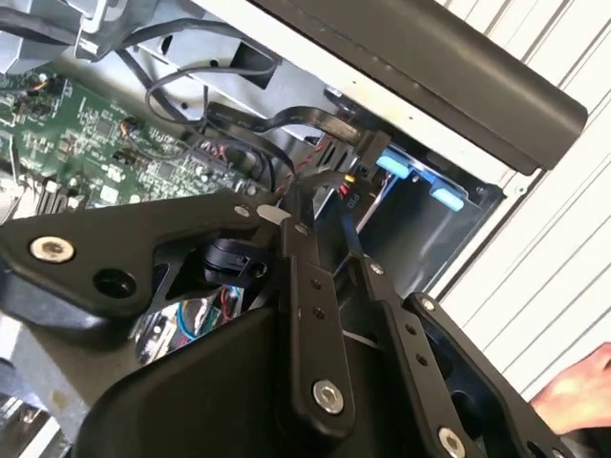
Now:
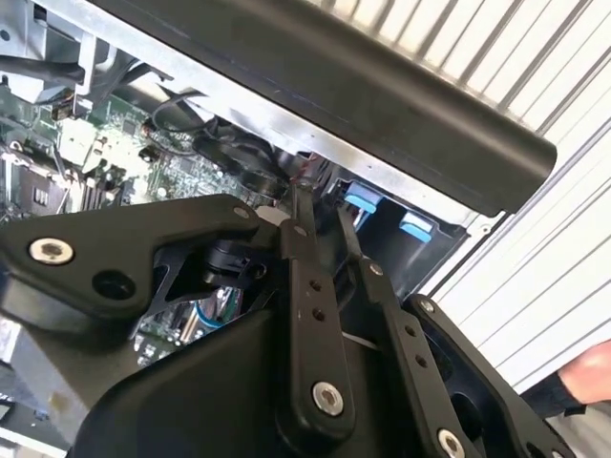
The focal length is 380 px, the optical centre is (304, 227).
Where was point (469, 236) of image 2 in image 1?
[504, 197]
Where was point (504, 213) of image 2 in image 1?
[540, 170]
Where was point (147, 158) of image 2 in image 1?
[122, 161]
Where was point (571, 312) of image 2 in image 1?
[550, 327]
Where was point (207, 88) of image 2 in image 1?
[245, 24]
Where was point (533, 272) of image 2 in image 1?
[514, 285]
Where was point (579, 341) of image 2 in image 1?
[558, 358]
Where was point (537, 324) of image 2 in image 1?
[519, 342]
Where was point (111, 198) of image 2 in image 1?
[74, 205]
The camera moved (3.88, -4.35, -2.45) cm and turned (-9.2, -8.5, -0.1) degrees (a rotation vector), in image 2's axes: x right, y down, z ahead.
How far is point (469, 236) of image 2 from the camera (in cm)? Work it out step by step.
Same point in image 1: (504, 197)
Lens distortion: small
With the camera's turn undone = (504, 197) rotated by (9.2, 8.5, 0.1) degrees = (590, 128)
Shift in x = 590 - 469 = 121 px
Pixels from centre = 590 - 304 = 286 px
Depth = (focal length * move right - pixels from centre * move ahead) / shift = (380 * 3.88 - 286 * (-2.45)) / 121 = (1474.4 - (-700.7)) / 121 = 2175.1 / 121 = 18.0 cm
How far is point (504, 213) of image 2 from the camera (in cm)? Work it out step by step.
Same point in image 1: (540, 170)
Lens distortion: small
With the camera's turn undone = (540, 170) rotated by (9.2, 8.5, 0.1) degrees = (639, 95)
Shift in x = 639 - 504 = 135 px
Pixels from centre = 639 - 304 = 335 px
Depth = (focal length * move right - pixels from centre * move ahead) / shift = (380 * 3.88 - 335 * (-2.45)) / 135 = (1474.4 - (-820.75)) / 135 = 2295.15 / 135 = 17.0 cm
